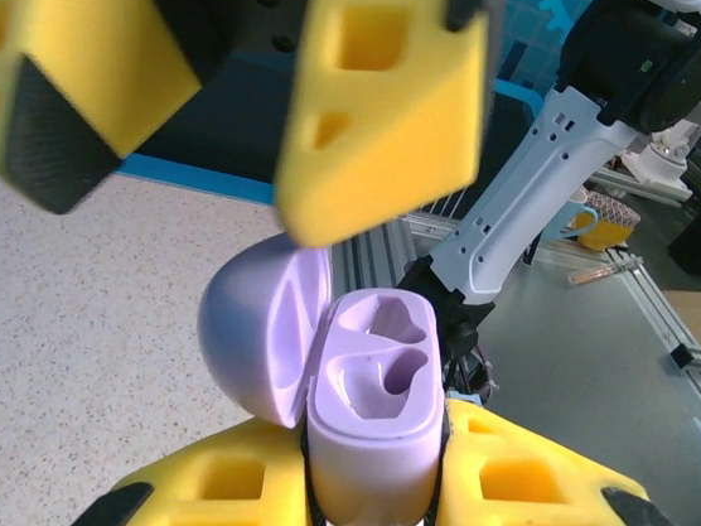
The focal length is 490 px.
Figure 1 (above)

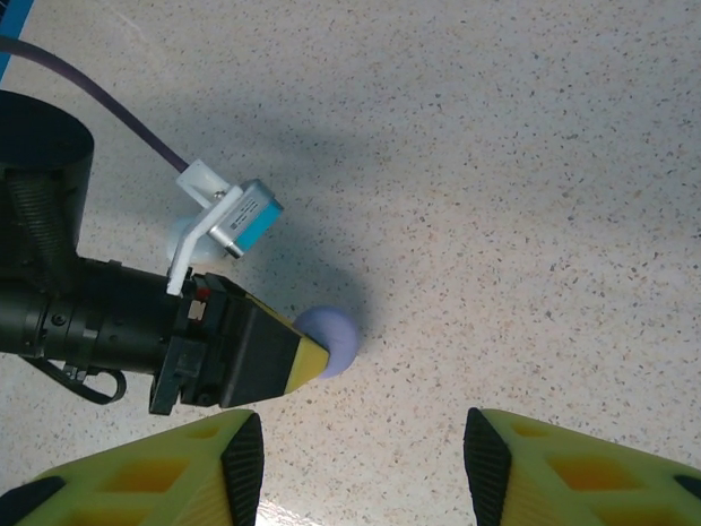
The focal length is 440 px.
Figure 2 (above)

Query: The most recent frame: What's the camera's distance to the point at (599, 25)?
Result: 32.5 cm
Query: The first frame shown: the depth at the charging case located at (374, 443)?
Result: 6.4 cm
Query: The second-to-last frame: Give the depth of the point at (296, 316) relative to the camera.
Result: 7.6 cm
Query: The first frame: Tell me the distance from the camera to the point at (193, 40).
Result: 12.6 cm
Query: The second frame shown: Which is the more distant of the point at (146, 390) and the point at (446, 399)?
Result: the point at (146, 390)
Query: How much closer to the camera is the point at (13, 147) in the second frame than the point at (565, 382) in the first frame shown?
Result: 45.8 cm
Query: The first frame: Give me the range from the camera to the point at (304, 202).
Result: 7.2 cm
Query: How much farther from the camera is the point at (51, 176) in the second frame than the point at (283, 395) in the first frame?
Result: 10.1 cm
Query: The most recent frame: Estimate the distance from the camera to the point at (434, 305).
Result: 31.7 cm
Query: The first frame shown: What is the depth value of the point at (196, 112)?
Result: 67.3 cm
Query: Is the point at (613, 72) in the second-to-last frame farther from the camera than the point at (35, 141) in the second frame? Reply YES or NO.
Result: YES
